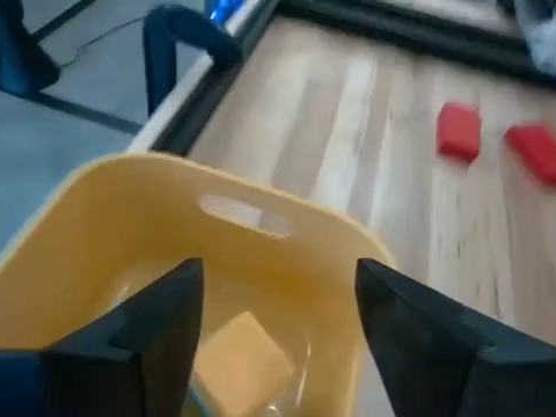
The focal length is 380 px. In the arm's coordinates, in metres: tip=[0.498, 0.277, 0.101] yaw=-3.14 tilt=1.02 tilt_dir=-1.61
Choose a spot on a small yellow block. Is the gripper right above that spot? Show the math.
Small yellow block: pixel (242, 363)
Going straight down, the gripper lands at: (264, 350)
Error right in the image: about -0.009 m
Error up in the image: about -0.006 m
Image right, in the arm's axes = (cos(yaw), sin(yaw)) = (cos(-3.14), sin(-3.14)) = (-1.000, -0.002)
Image up, in the arm's axes = (-sin(yaw), cos(yaw)) = (0.002, -1.000)
Move = error right * image right + error up * image up = -0.009 * (-1.000, -0.002) + (-0.006) * (0.002, -1.000) = (0.009, 0.006) m
Goal = tip + move = (0.498, 0.277) + (0.009, 0.006) = (0.507, 0.283) m
Distance to move = sqrt(0.009^2 + 0.006^2) = 0.011 m
Lined up (within 0.02 m)? 0.011 < 0.02, so yes
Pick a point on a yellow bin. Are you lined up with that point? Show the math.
Yellow bin: pixel (126, 220)
Going straight down, the gripper lands at: (264, 350)
Error right in the image: about -0.068 m
Error up in the image: about 0.059 m
Image right, in the arm's axes = (cos(yaw), sin(yaw)) = (cos(-3.14), sin(-3.14)) = (-1.000, -0.002)
Image up, in the arm's axes = (-sin(yaw), cos(yaw)) = (0.002, -1.000)
Move = error right * image right + error up * image up = -0.068 * (-1.000, -0.002) + 0.059 * (0.002, -1.000) = (0.068, -0.059) m
Goal = tip + move = (0.498, 0.277) + (0.068, -0.059) = (0.566, 0.218) m
Distance to move = sqrt(0.068^2 + (-0.059)^2) = 0.090 m
Lined up (within 0.02 m)? 0.090 >= 0.02, so no
